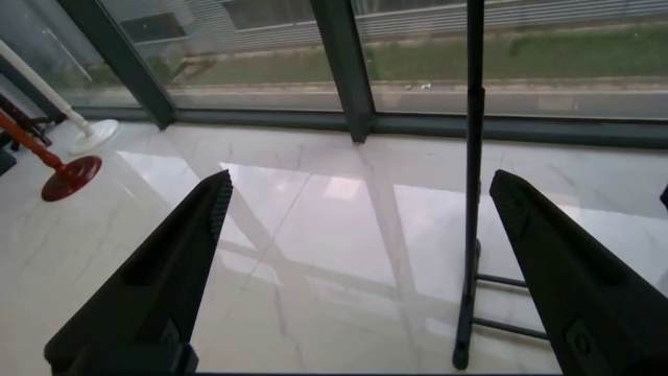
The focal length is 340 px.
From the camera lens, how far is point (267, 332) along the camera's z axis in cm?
120.3

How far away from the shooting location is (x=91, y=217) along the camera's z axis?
2.05m

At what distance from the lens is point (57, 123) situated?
332.9cm

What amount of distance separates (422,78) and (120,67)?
6.426 feet

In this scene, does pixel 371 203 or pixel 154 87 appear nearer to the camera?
pixel 371 203

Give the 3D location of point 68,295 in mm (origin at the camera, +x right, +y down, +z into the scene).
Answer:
(-1290, 511, 1661)

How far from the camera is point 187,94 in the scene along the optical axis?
2.45 m

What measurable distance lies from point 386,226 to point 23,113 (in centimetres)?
378.0

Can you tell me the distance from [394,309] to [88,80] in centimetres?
316.6

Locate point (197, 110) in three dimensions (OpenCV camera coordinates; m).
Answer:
(-0.974, -0.589, 2.479)

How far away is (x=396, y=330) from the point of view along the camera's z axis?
108.9 centimetres

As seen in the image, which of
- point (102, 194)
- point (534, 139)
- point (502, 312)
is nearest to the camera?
point (502, 312)

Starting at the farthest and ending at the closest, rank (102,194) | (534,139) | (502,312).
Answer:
(102,194) → (534,139) → (502,312)

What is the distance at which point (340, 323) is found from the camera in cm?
115.4

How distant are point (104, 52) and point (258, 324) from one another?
2.02m

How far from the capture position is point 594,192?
1.22 m

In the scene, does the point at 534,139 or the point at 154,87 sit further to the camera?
the point at 154,87

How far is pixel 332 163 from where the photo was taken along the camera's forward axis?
1.71 m

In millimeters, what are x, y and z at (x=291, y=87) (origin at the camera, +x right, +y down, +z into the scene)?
(-226, -595, 1954)

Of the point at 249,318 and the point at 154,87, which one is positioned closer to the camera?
the point at 249,318

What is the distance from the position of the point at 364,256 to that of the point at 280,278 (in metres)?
0.34

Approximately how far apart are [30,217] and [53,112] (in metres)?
1.56

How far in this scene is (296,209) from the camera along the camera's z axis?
1.57 meters
